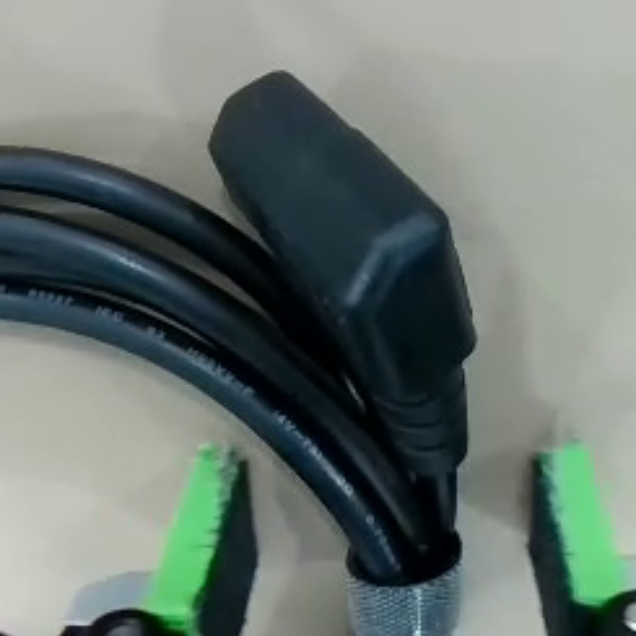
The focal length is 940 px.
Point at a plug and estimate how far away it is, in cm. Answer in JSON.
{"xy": [349, 232], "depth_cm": 10.5}
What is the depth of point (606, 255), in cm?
14.5
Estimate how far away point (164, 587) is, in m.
0.111
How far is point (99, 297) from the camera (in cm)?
13.3
